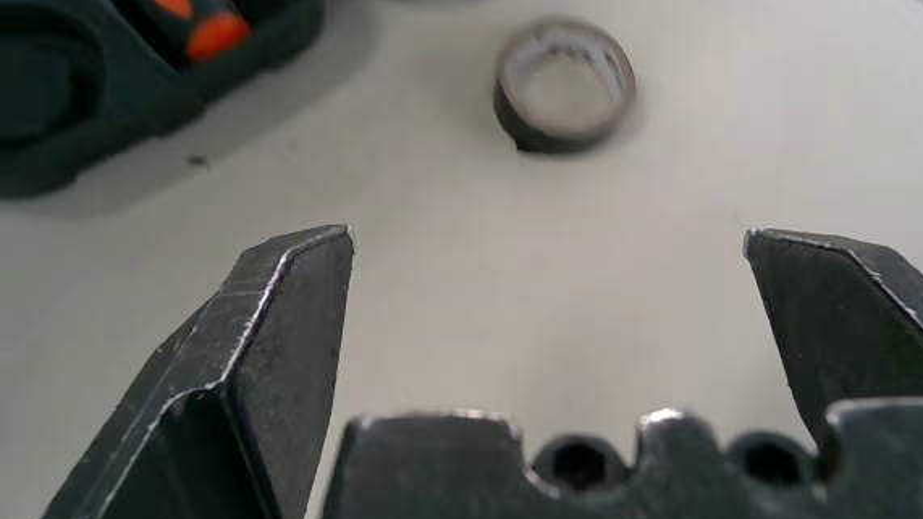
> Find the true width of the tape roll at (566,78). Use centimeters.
roughly 4.5cm
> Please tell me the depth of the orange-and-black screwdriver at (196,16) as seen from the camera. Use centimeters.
roughly 20.3cm
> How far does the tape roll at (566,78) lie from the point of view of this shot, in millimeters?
roughly 208mm
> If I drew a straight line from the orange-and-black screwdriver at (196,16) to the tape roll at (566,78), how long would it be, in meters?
roughly 0.121m
